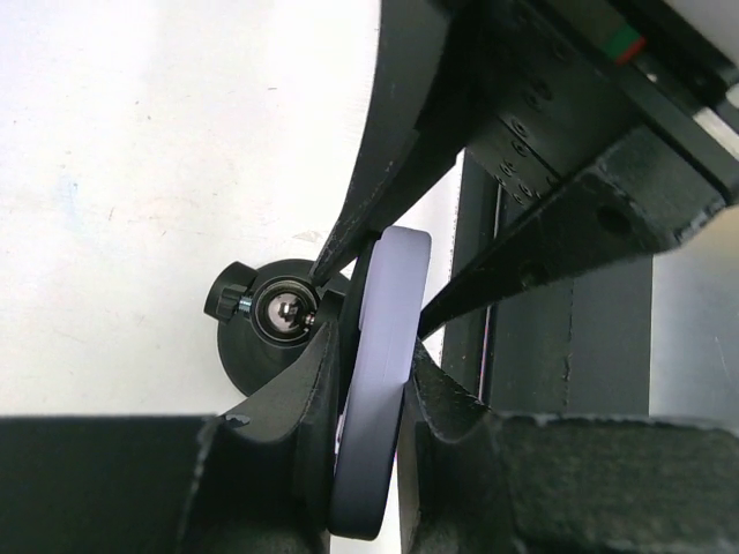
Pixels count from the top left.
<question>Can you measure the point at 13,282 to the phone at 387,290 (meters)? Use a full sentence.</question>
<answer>The distance of the point at 13,282 from the phone at 387,290 is about 0.339 meters.</answer>
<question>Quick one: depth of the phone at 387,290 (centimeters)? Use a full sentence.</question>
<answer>The phone at 387,290 sits 10.9 centimeters from the camera.</answer>
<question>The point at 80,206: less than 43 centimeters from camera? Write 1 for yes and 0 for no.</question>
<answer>1</answer>
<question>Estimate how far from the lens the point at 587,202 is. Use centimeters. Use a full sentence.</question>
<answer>The z-distance from the camera to the point at 587,202 is 9.9 centimeters.</answer>
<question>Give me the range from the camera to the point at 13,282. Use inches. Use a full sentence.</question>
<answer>In camera coordinates, the point at 13,282 has a depth of 12.7 inches.</answer>
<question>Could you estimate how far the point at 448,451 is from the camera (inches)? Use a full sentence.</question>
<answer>The point at 448,451 sits 1.7 inches from the camera.</answer>
